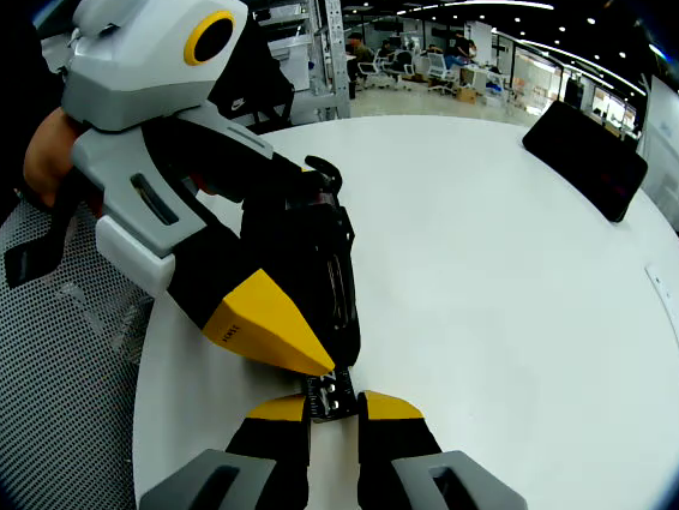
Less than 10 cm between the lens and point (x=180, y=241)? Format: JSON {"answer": true}
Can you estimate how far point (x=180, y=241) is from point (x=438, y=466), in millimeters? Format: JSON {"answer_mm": 102}
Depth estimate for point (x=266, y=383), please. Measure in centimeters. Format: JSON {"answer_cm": 12.9}
